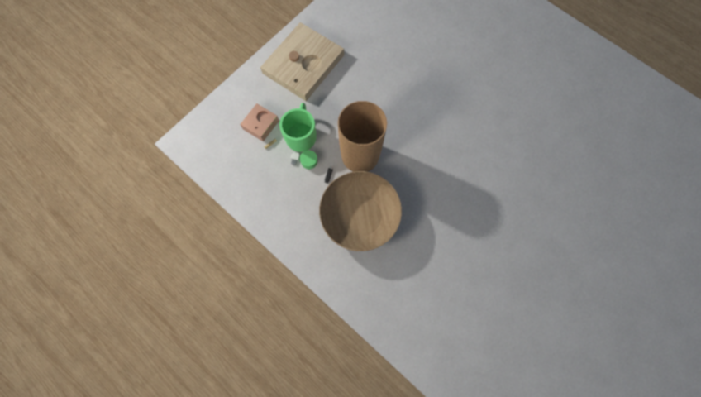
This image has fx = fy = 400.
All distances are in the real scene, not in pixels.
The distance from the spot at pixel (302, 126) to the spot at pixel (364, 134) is 15 centimetres.
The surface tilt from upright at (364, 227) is 90°.
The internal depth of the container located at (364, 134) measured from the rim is 16 centimetres.
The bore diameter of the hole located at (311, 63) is 5 centimetres.
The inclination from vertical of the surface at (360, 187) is 57°.
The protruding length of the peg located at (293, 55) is 1 centimetre.
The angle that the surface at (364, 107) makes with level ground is 90°.
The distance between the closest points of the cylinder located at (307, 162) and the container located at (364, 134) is 6 centimetres.
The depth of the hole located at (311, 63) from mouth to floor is 1 centimetre.
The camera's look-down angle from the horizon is 74°.
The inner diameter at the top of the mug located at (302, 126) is 7 centimetres.
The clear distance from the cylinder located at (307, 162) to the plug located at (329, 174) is 3 centimetres.
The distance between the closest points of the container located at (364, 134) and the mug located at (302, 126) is 6 centimetres.
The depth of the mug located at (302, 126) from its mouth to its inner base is 6 centimetres.
